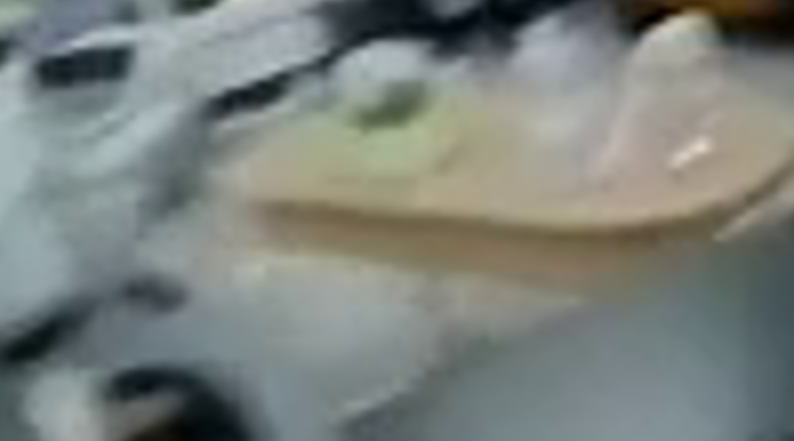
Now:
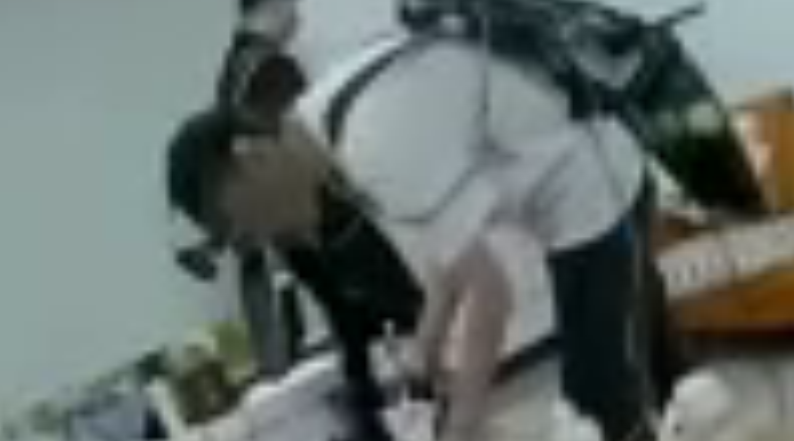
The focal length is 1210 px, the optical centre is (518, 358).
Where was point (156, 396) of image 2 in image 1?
out of view
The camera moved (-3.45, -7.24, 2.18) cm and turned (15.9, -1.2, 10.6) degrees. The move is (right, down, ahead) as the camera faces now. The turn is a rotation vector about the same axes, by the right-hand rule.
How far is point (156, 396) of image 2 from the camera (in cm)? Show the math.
Match in image 1: out of view, so can't triangulate
Estimated depth ≈ 417.3 cm
